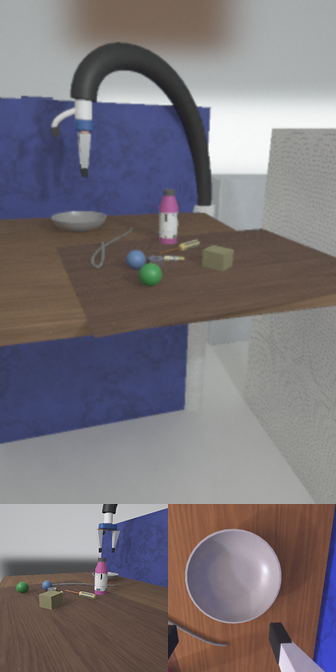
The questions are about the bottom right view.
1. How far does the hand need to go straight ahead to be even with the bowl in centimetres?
Approximately 15.3 cm.
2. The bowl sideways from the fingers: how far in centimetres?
Right: 0.4 cm.
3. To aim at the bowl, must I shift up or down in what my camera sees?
Up.
